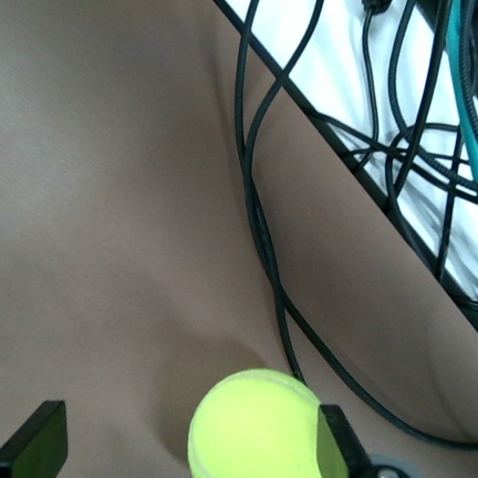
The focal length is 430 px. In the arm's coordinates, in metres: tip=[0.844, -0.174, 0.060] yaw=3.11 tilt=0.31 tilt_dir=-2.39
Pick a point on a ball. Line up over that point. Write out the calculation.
Ball: pixel (253, 443)
Where the gripper would land: (176, 384)
Error right in the picture ≈ 0.023 m
Error up in the picture ≈ -0.013 m
Picture right, in the arm's axes = (cos(yaw), sin(yaw)) = (cos(3.11), sin(3.11)) = (-1.000, 0.032)
Picture up, in the arm's axes = (-sin(yaw), cos(yaw)) = (-0.032, -1.000)
Move = error right * picture right + error up * picture up = 0.023 * (-1.000, 0.032) + (-0.013) * (-0.032, -1.000) = (-0.023, 0.014) m
New position = tip + move = (0.844, -0.174) + (-0.023, 0.014) = (0.821, -0.160) m
Length of the move = sqrt((-0.023)^2 + 0.014^2) = 0.027 m
Lined up already (within 0.02 m)? 0.027 >= 0.02, so no
